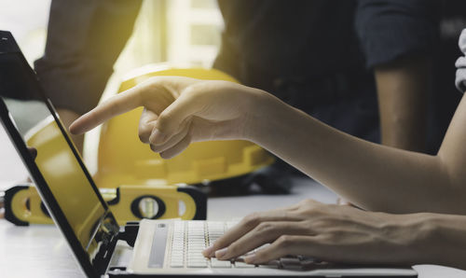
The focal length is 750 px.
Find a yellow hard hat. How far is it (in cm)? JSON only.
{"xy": [180, 167], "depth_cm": 100.9}
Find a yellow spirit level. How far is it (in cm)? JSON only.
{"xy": [118, 201], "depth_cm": 81.6}
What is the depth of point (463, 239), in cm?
61.8
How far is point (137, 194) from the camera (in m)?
0.81
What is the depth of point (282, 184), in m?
1.06
